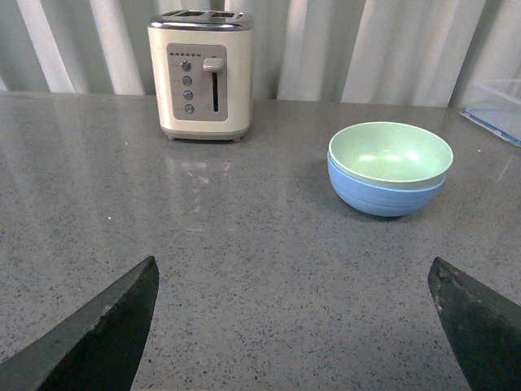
The left/right gap between the gripper fingers and the blue bowl located at (369, 199) measures 4.3in to the right.
Relative to the jaws, the side-to-side position of the green bowl located at (391, 155) is 6.7in to the right.
Depth-wise, along the approach, the green bowl located at (391, 155) lies in front of the fingers by 13.0in.
Only counting the approach direction, the blue bowl located at (369, 199) is forward of the fingertip plane by 9.0in.
